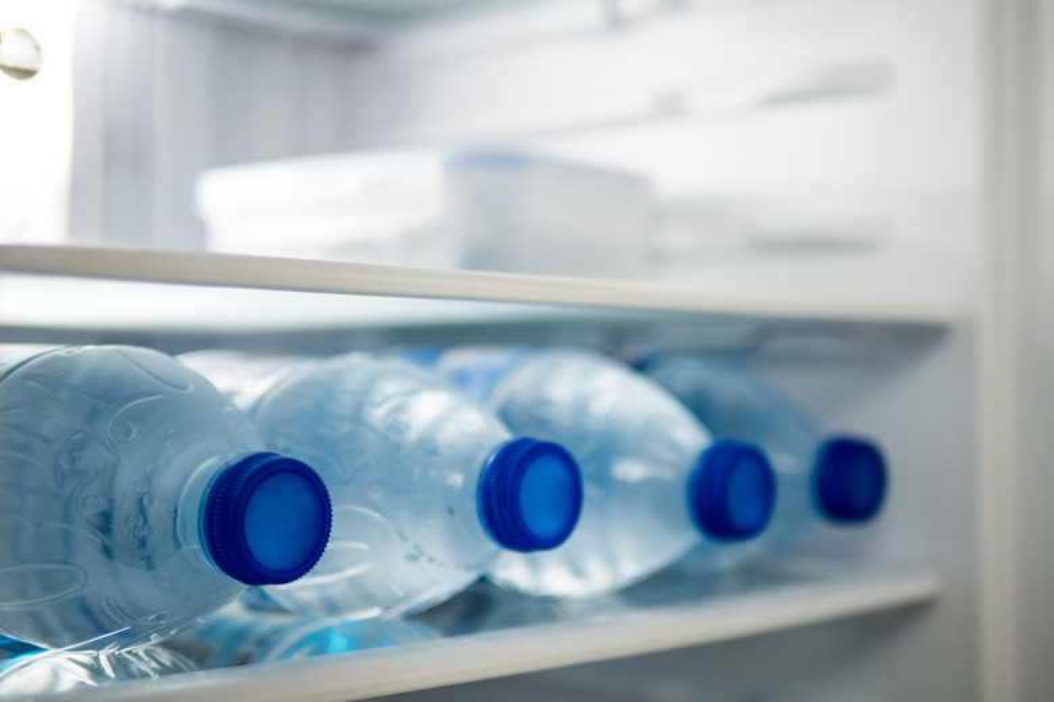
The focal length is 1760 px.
<question>How far apart, point to point, are the ribbed blue cap @ column 266, row 519 and the plastic water bottle @ column 408, row 483? (in m)</question>
<answer>0.06 meters</answer>
<question>To pick up the plastic water bottle @ column 408, row 483, how wide is it across? (in m)</question>
<answer>0.07 meters</answer>
<question>gripper aperture needed for the ribbed blue cap @ column 266, row 519? (in m)</question>
<answer>0.03 meters</answer>
<question>please estimate depth for the plastic water bottle @ column 408, row 483
(in m)</question>
<answer>0.50 meters</answer>
